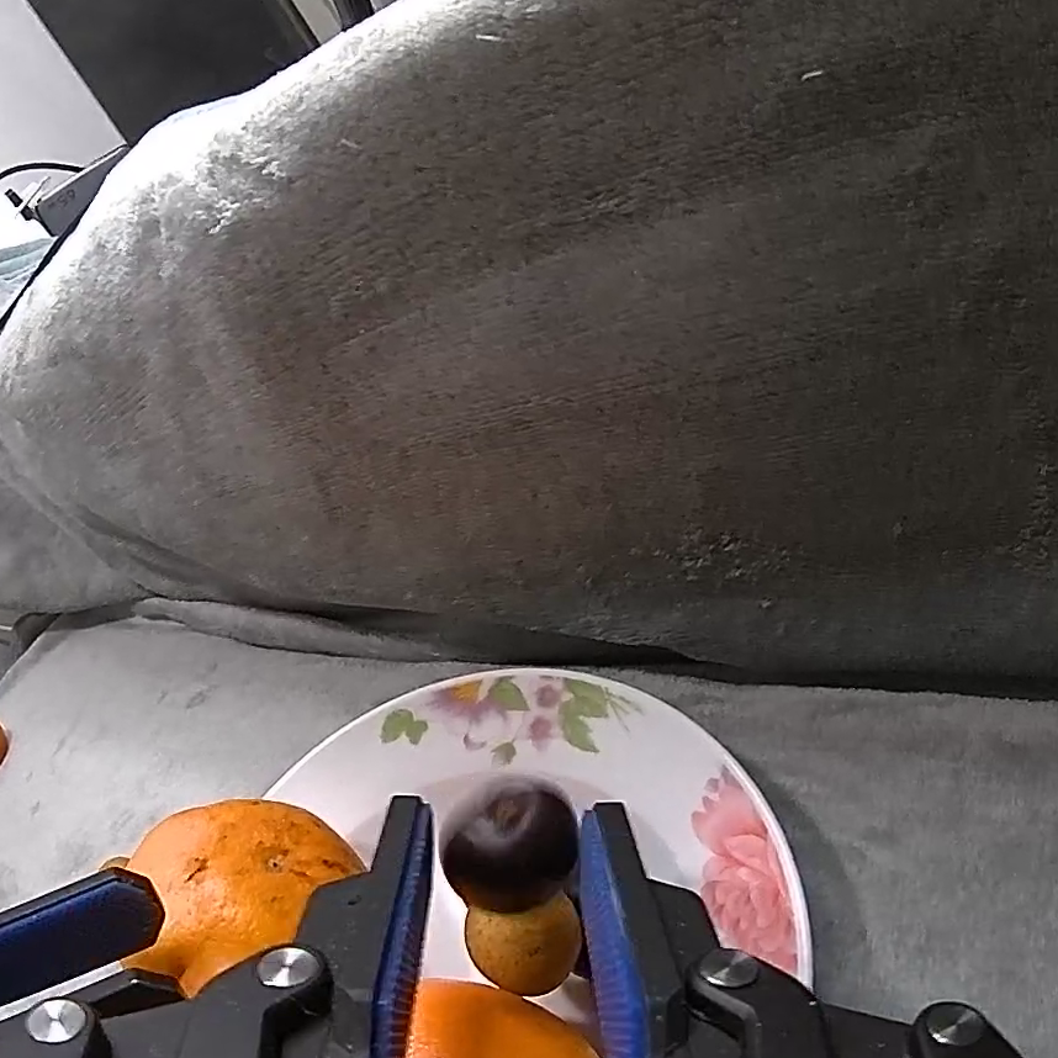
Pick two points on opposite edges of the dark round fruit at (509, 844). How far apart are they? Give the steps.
Physical span ≈ 2.2 cm
Edge pixels: (509, 781), (509, 913)
Span in pixels = 913 - 781 = 132 px
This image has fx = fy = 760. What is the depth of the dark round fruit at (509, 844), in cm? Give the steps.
Depth = focal length * physical span / span in pixels = 760 * 2.2 / 132 = 12.7 cm
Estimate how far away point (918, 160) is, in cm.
9.1
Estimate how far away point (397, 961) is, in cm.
8.1
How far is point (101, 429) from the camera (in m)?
0.252
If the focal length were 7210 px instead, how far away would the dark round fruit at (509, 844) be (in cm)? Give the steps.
Depth = focal length * physical span / span in pixels = 7210 * 2.2 / 132 = 120.2 cm
